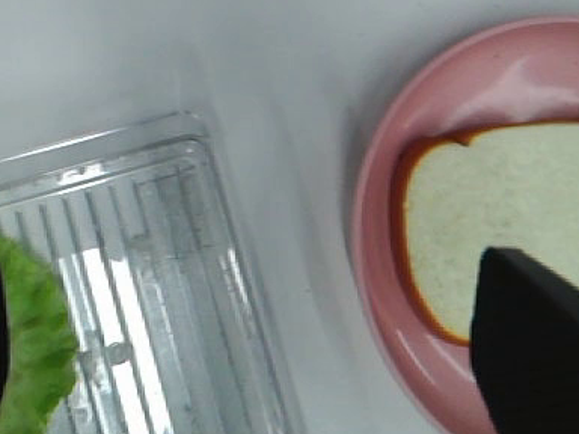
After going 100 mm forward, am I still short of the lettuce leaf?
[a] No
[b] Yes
b
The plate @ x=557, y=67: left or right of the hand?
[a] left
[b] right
b
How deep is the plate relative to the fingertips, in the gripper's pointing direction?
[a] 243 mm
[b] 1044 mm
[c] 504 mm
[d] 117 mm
a
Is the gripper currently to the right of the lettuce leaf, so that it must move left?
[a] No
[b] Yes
b
